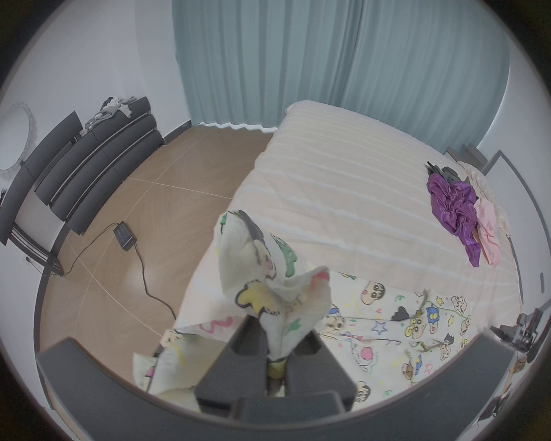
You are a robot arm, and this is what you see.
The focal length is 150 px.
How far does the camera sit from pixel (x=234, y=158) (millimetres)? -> 1116mm.
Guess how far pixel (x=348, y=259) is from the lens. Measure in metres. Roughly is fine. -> 0.25m.
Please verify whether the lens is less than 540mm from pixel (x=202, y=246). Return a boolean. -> False
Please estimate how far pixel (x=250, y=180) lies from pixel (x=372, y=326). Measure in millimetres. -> 390mm.
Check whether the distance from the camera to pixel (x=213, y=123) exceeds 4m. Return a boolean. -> False
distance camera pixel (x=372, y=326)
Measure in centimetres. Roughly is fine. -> 18cm.
